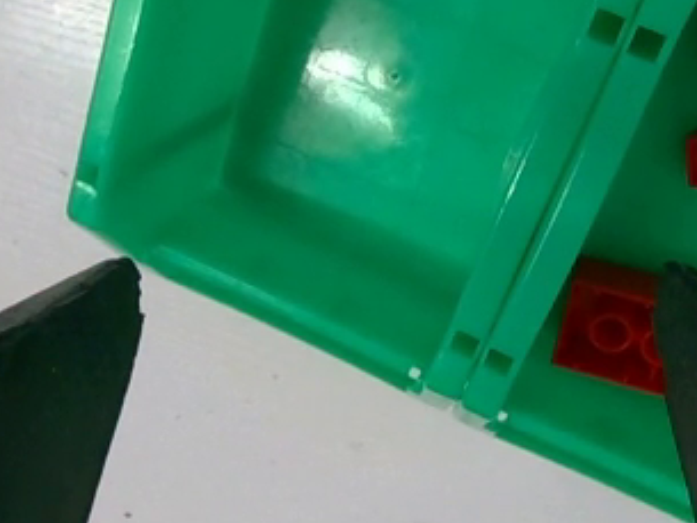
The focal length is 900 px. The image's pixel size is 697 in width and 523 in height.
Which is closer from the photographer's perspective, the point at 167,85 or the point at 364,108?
the point at 167,85

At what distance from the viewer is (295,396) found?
0.359 metres

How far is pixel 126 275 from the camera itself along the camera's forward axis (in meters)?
0.152

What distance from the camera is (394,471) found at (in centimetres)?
35.9

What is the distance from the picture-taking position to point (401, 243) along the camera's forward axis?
0.314 metres

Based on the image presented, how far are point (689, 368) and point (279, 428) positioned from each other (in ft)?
0.844

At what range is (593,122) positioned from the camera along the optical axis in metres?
0.198

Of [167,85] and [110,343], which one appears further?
[167,85]

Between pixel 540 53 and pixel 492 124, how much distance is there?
0.093ft

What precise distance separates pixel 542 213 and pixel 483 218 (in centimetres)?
8.9

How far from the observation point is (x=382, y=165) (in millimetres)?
305

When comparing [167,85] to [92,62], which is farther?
[92,62]

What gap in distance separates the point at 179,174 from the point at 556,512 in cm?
18.7

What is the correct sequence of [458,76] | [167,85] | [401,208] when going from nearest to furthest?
[167,85] < [458,76] < [401,208]

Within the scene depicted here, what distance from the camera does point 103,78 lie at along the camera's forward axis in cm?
23.7

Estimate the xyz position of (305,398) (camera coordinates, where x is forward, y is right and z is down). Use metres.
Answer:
(0.359, -0.016, 0.052)

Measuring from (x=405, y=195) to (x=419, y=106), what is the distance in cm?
3.2

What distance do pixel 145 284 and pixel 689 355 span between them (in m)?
0.266

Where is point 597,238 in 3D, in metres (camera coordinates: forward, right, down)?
(0.285, 0.080, -0.007)

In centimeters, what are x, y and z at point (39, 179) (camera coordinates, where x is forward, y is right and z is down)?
(35.8, -11.9, -3.3)

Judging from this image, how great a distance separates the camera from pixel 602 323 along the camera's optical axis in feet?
0.911

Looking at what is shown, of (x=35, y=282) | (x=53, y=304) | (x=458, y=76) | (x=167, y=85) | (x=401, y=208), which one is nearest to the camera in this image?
(x=53, y=304)

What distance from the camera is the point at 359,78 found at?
29.4 cm
